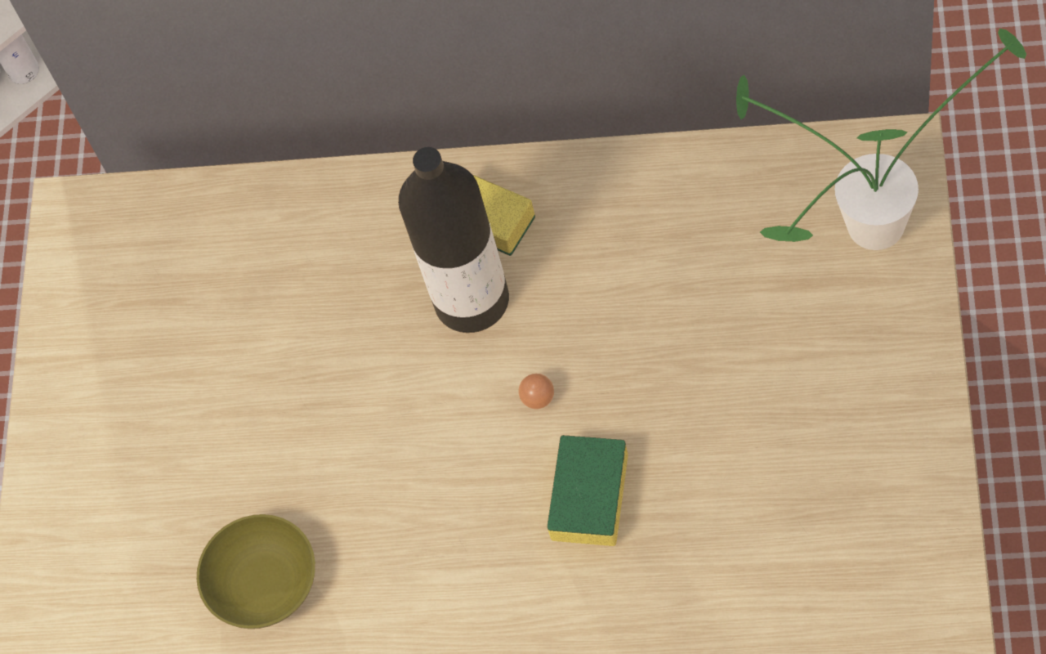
I wonder if the bottle at (453, 243) is further away from the camera than point (964, 242).
=> no
Give the depth of point (133, 516) relative to the camera. Use metres.
=> around 2.60m
Guess how far the ball at (536, 391) is from the lens. Use metres.
=> around 2.56m
What's the camera's distance to the sponge at (587, 490)? Use metres.
=> around 2.50m
Need depth of point (550, 438) from the camera. Use metres.
=> around 2.58m
Kindly provide the distance between the ball at (536, 391) and point (133, 516). Use metres.
=> around 0.47m
